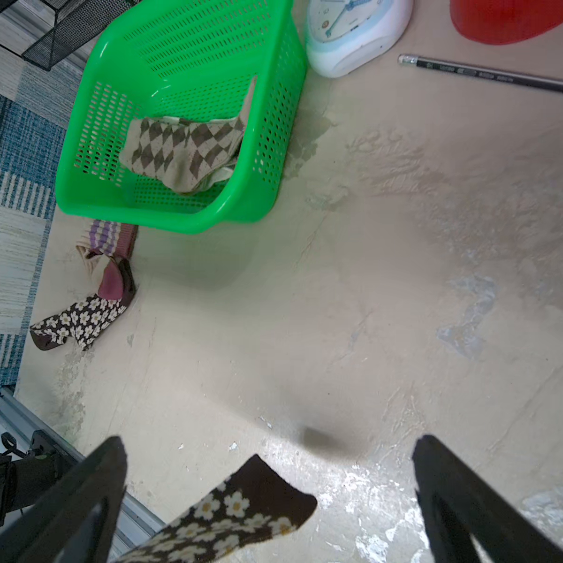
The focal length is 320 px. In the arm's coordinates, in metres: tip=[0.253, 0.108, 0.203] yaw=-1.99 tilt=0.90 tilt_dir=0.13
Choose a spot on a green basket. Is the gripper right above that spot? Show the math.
Green basket: at (165, 221)
Where the gripper would land: (406, 405)
Error right in the picture ≈ -0.181 m
Error up in the picture ≈ 0.154 m
Picture right, in the arm's axes = (cos(yaw), sin(yaw)) = (cos(-1.99), sin(-1.99)) = (-0.407, -0.913)
Picture up, in the arm's axes = (-sin(yaw), cos(yaw)) = (0.913, -0.407)
Move = error right × picture right + error up × picture up = -0.181 × (-0.407, -0.913) + 0.154 × (0.913, -0.407) = (0.214, 0.103) m
Goal = tip + move = (0.253, 0.108) + (0.214, 0.103) = (0.467, 0.211) m
Length of the move = √(0.214² + 0.103²) = 0.237 m
Lined up (within 0.02 m)? 0.237 ≥ 0.02, so no
